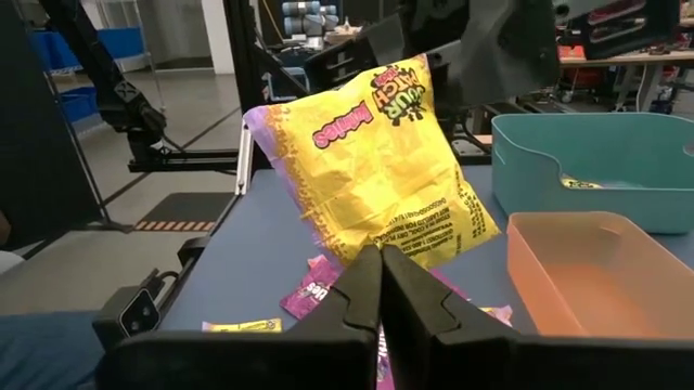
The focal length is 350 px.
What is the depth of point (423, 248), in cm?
11.8
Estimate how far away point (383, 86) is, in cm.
12.2
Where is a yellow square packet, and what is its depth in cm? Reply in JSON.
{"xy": [352, 142], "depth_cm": 11.6}
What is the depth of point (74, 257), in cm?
180.1
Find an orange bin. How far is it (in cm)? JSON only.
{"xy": [605, 286], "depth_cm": 37.9}
